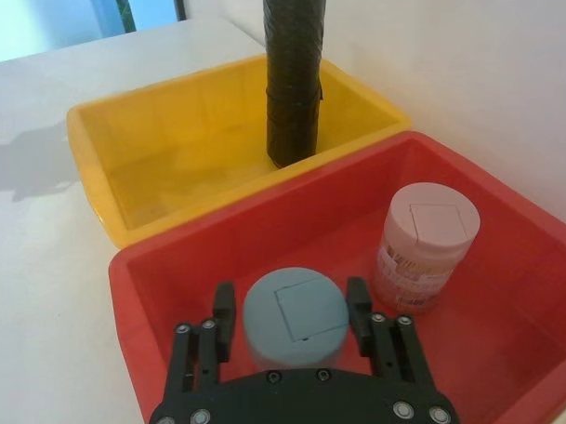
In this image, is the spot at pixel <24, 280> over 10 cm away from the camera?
yes
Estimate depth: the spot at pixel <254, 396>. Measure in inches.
4.2 in
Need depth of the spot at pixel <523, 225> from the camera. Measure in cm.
22.6 cm
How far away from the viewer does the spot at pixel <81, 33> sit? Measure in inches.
66.1 in
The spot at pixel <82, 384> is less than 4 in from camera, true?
no
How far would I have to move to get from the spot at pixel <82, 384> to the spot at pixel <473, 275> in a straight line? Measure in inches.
10.9 in
